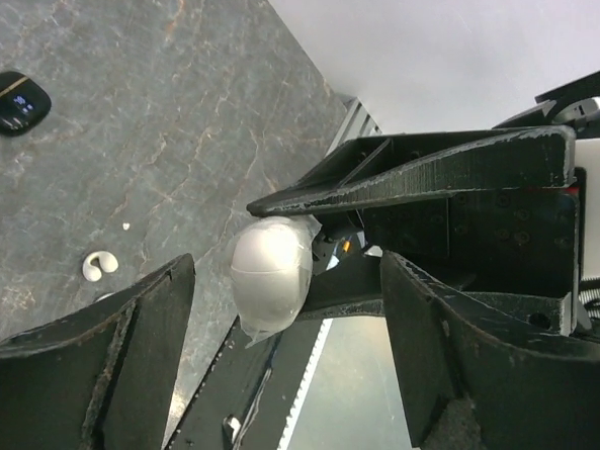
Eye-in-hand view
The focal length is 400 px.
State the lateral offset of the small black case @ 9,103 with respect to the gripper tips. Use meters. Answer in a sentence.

My estimate is 0.218 metres left.

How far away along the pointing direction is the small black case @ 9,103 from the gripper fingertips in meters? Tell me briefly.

Looks like 0.178 metres.

